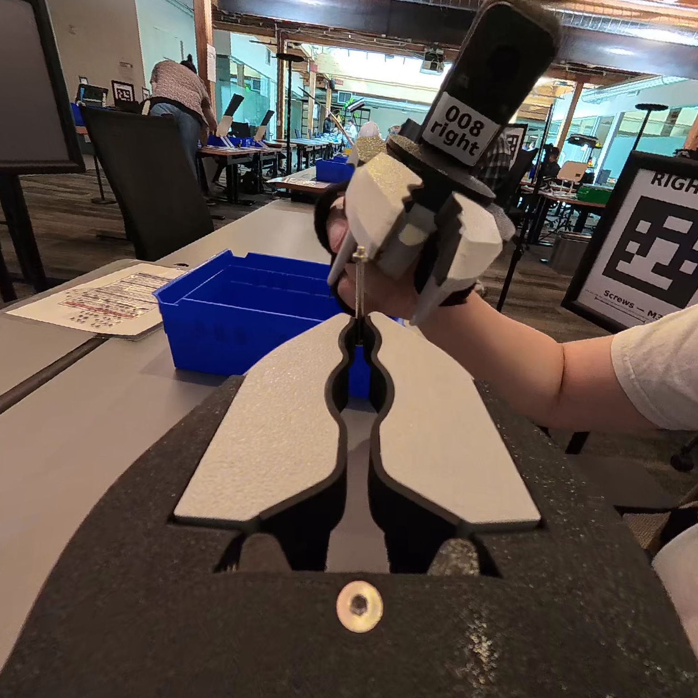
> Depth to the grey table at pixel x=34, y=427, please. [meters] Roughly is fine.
It's about 0.37m away.
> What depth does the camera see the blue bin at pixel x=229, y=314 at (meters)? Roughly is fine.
I'd estimate 0.42m.
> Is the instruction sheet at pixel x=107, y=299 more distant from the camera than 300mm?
yes
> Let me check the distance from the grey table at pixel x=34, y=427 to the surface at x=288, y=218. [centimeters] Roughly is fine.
~126cm
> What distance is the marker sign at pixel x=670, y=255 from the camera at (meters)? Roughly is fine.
0.63m.
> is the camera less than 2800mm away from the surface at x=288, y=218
yes
